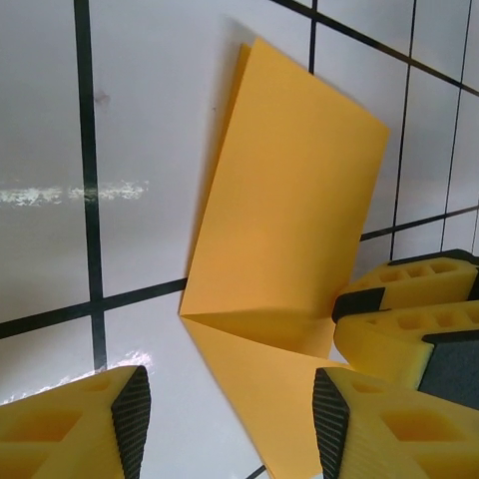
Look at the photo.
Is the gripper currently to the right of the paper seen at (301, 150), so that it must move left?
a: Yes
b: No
b
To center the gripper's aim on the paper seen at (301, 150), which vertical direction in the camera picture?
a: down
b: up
b
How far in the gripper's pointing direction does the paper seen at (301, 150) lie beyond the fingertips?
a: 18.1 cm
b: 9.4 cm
b
